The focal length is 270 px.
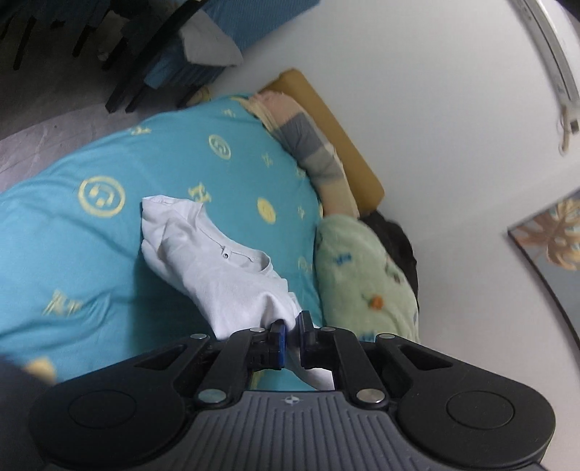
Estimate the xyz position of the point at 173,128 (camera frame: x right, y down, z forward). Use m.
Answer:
(-0.266, -0.276, 0.513)

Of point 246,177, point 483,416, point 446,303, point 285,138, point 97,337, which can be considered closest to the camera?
point 483,416

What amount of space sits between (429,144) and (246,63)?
1.063 m

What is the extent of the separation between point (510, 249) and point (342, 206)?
0.876 meters

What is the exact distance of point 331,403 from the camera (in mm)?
59

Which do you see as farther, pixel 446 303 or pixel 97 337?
pixel 446 303

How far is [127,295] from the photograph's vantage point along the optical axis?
0.305m

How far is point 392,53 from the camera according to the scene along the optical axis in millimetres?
1009

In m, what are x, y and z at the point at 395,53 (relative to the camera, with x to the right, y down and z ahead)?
(0.512, -0.995, 1.002)

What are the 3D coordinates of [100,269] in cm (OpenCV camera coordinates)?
(-24.6, 2.2, 28.3)

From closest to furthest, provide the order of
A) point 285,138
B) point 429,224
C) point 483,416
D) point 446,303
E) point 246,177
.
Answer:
point 483,416
point 246,177
point 285,138
point 446,303
point 429,224

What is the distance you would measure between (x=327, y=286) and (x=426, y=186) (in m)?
1.019

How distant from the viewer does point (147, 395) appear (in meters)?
0.055

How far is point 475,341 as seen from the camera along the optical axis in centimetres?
83.8

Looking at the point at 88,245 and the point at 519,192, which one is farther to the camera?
the point at 519,192

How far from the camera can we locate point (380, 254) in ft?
2.476

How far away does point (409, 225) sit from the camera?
1511 millimetres

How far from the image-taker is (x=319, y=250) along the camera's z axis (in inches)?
31.92

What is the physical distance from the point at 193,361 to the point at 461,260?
143.6 cm

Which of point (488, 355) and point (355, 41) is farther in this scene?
point (355, 41)

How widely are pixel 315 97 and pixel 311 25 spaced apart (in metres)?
0.427

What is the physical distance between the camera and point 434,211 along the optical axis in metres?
1.425

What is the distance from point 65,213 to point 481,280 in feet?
4.606
